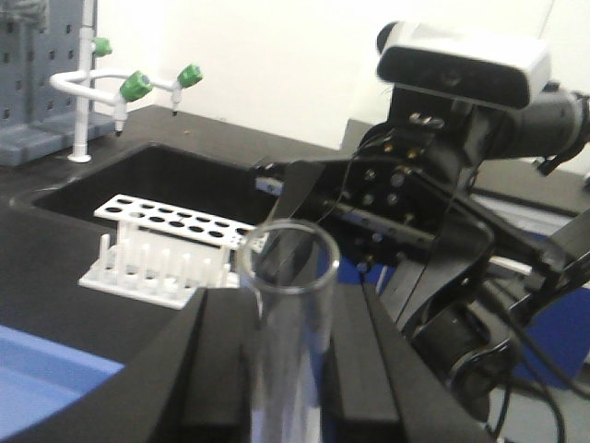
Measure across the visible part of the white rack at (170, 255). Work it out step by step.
Actual size ~ 17.3 cm
Edge pixels: (101, 239), (231, 270)
Apparent size = sqrt((231 - 101)**2 + (270 - 239)**2) = 134 px
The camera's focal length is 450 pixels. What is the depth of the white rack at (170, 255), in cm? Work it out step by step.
Distance from the camera = focal length * actual size / apparent size = 450 * 17.3 / 134 = 58.1 cm
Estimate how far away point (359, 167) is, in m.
0.254
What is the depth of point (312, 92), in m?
1.579
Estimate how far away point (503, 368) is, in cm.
42.1
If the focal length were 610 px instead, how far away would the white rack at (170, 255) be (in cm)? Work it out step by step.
Distance from the camera = focal length * actual size / apparent size = 610 * 17.3 / 134 = 78.8 cm
